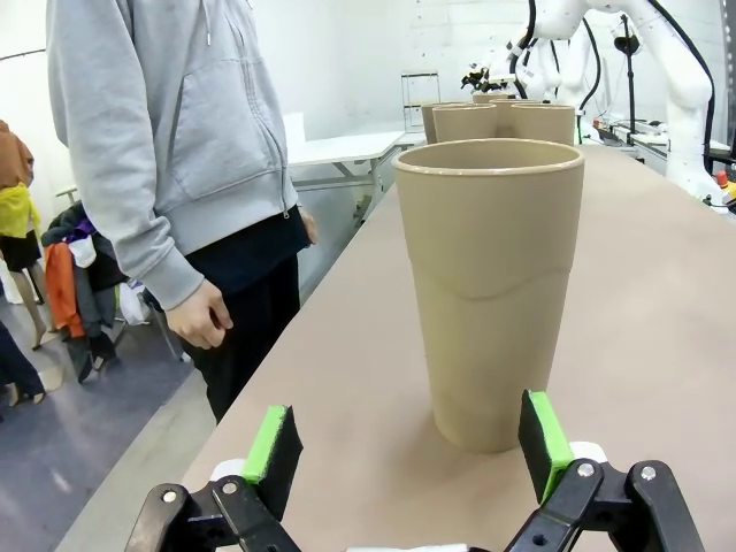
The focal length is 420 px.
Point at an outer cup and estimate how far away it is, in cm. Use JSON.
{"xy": [489, 206], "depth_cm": 14.7}
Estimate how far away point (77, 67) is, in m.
0.38
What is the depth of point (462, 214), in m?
0.15
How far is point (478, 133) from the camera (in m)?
0.51
